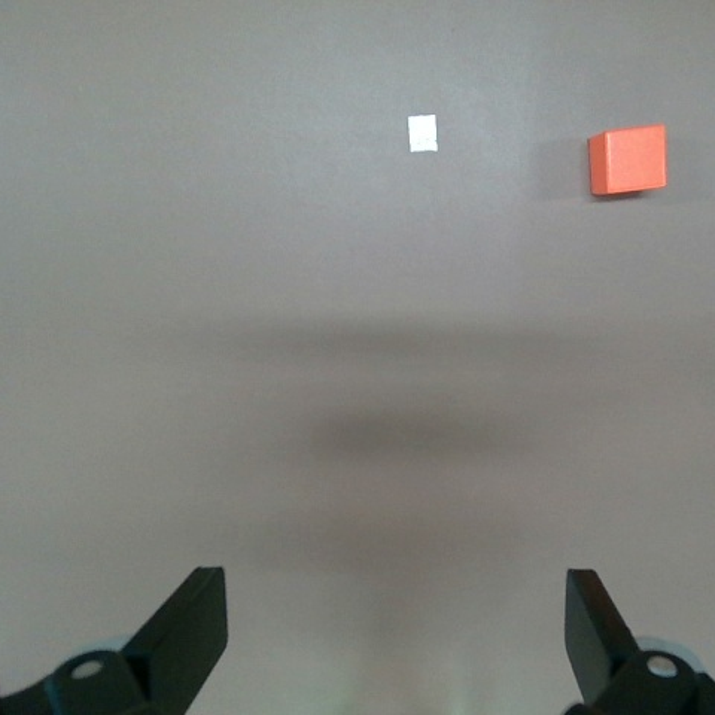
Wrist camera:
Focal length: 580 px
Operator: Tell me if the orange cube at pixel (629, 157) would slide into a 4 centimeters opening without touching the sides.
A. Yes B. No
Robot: B. No
